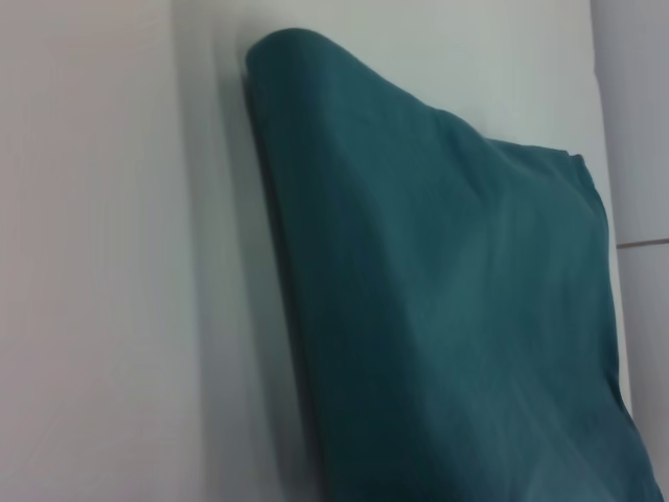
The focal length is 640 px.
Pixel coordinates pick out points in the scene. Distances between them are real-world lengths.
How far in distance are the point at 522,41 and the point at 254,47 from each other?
0.334 m

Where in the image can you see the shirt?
[448,315]

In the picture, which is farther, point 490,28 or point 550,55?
point 550,55

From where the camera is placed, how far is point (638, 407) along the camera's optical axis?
0.734 metres

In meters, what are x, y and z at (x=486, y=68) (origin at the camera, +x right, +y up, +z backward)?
(0.099, 0.117, -0.400)

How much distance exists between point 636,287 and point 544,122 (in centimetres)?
32.7

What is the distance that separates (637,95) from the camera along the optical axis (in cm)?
76.0

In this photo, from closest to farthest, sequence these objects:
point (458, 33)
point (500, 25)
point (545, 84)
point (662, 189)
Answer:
1. point (458, 33)
2. point (500, 25)
3. point (545, 84)
4. point (662, 189)

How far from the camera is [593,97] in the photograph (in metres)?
0.719

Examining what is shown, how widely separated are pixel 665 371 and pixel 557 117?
1.145 ft

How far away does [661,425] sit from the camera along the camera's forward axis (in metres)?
0.721

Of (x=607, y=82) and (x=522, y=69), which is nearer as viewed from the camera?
(x=522, y=69)

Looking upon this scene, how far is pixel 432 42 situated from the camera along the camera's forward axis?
330 millimetres

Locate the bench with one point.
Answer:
(105, 263)

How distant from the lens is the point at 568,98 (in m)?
0.602

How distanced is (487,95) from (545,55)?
0.597 ft

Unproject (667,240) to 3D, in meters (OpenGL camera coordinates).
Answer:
(0.386, 0.018, -0.731)

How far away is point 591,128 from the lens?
2.246ft

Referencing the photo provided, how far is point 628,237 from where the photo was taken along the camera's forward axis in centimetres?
75.3
